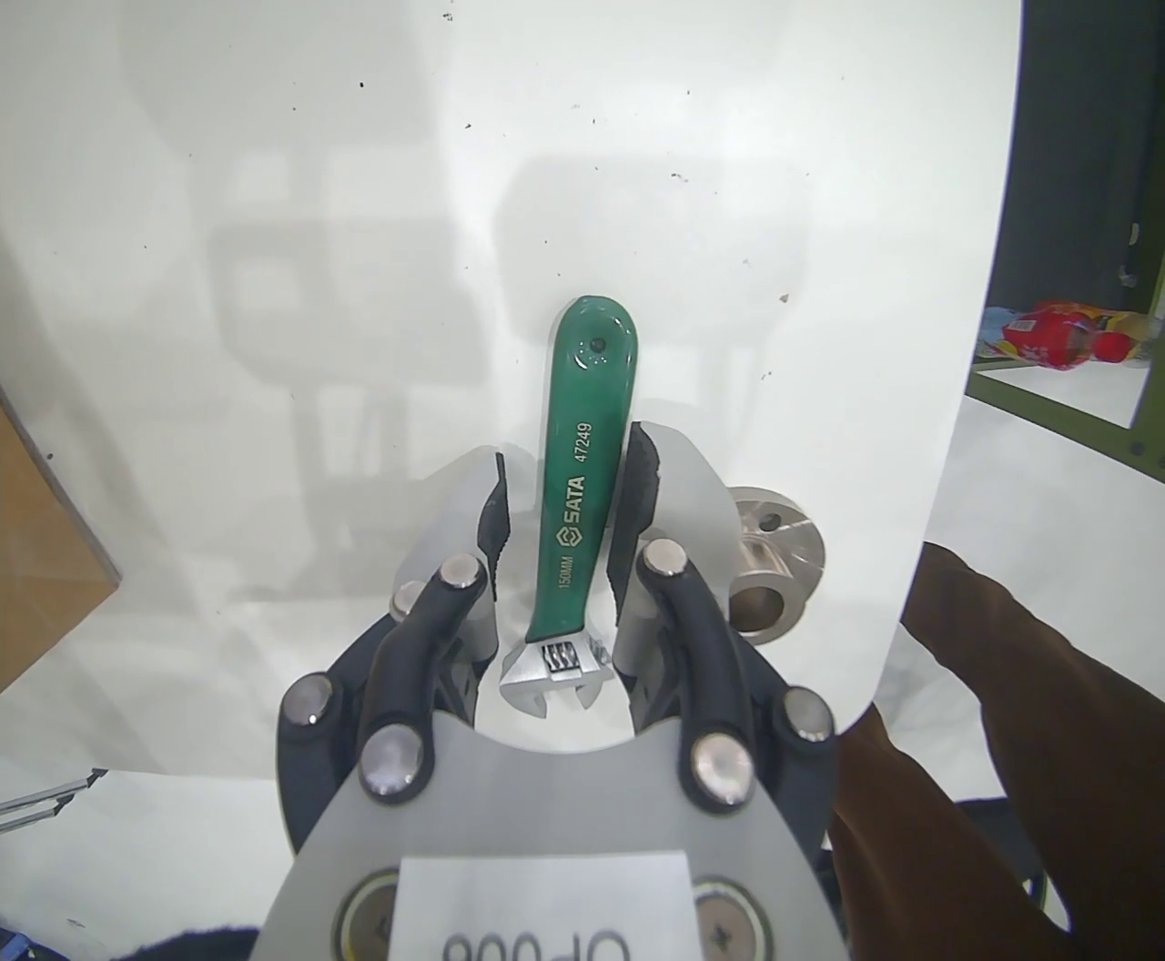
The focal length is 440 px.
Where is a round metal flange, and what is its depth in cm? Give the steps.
Position in the image: (783, 549)
Edges: (776, 638), (777, 494)
Span in pixels = sqrt((777 - 776)^2 + (638 - 494)^2) = 144 px
Real span: about 4.3 cm
Distance = focal length * real span / span in pixels = 440 * 4.3 / 144 = 13.1 cm
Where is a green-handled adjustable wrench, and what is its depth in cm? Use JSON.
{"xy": [596, 345], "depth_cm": 10.6}
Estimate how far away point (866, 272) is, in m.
0.10
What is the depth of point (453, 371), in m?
0.12
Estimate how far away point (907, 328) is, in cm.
10.6
